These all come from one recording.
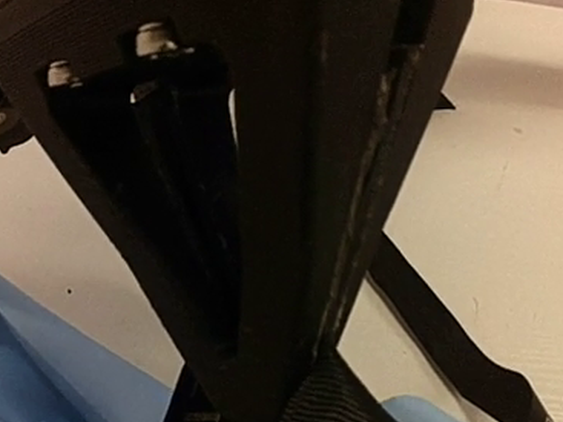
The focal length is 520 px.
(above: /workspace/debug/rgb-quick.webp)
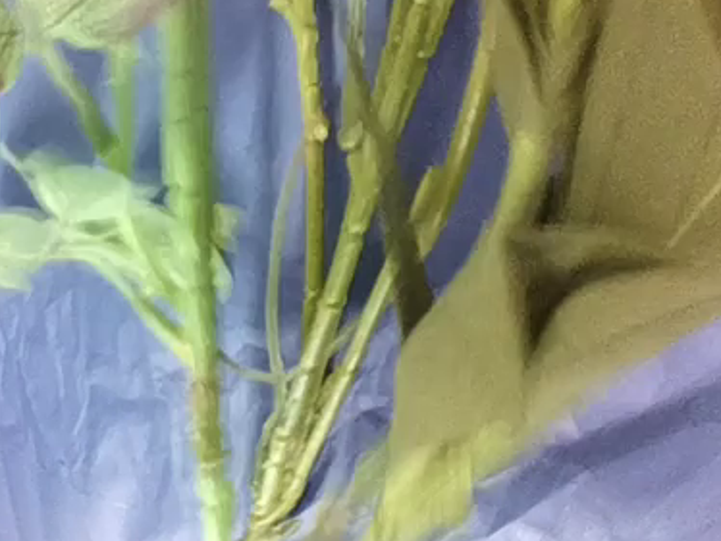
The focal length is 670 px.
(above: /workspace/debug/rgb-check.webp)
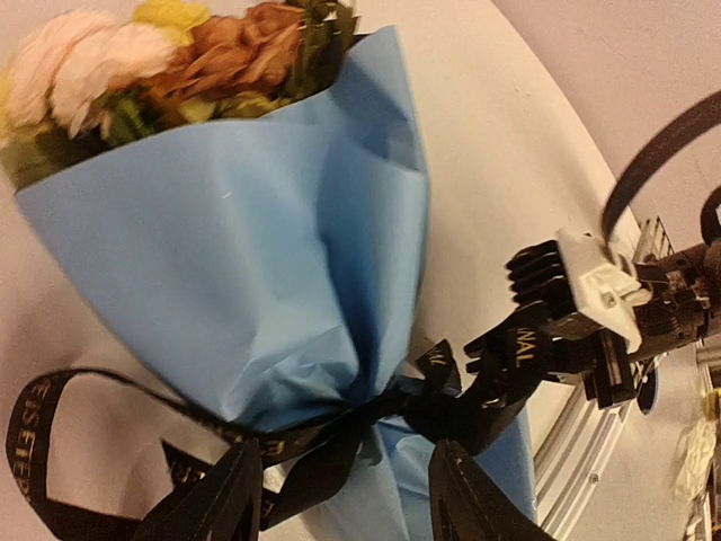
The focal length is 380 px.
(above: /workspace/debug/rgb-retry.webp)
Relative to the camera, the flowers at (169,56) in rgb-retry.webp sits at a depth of fifteen centimetres.
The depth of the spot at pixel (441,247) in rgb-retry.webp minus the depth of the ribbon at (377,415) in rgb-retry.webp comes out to twelve centimetres.
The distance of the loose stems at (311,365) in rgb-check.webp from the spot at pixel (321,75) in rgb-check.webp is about five centimetres.
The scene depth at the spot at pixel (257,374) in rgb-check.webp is thirteen centimetres.
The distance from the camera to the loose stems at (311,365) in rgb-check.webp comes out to twelve centimetres.
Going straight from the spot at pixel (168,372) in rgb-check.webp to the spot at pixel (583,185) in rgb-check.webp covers nine centimetres.
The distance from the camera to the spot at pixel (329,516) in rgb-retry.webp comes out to eighteen centimetres.
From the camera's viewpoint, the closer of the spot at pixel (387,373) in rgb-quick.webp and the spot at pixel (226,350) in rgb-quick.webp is the spot at pixel (226,350) in rgb-quick.webp.
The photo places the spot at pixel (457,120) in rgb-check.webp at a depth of ten centimetres.
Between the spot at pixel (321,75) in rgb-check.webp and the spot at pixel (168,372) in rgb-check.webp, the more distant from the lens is the spot at pixel (168,372) in rgb-check.webp.
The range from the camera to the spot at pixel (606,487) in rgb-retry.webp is thirty centimetres.
